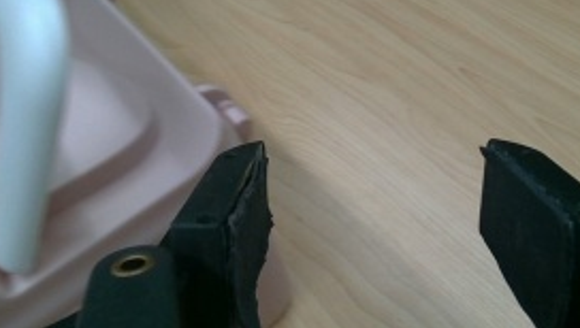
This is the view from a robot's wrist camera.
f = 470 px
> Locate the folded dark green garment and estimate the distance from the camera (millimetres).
Can't see any folded dark green garment.
